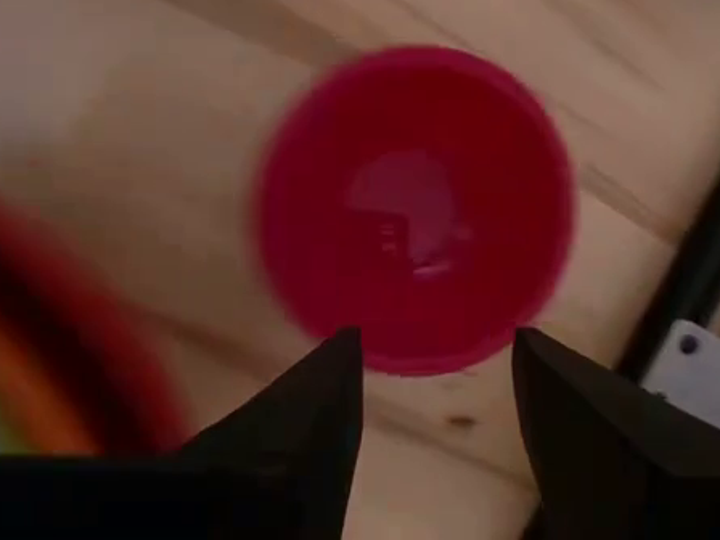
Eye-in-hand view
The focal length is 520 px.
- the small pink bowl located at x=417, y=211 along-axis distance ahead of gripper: 10.5 centimetres
